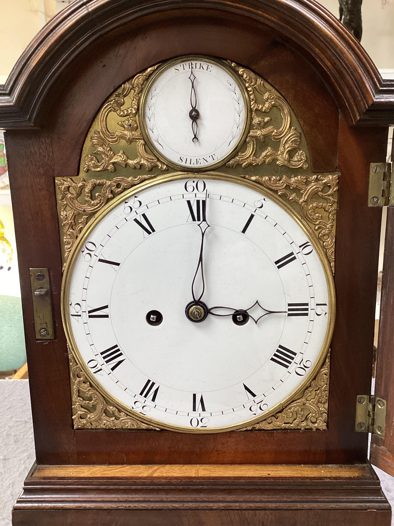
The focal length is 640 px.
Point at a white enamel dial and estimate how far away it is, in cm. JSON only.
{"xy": [163, 281], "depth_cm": 44.8}
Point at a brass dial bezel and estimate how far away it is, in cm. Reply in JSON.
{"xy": [164, 180], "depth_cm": 43.5}
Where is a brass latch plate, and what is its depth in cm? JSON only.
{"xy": [42, 303], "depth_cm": 45.4}
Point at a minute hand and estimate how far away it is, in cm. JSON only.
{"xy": [200, 263], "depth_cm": 44.3}
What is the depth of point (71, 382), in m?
0.465
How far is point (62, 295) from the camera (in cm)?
45.1
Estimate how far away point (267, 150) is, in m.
0.432
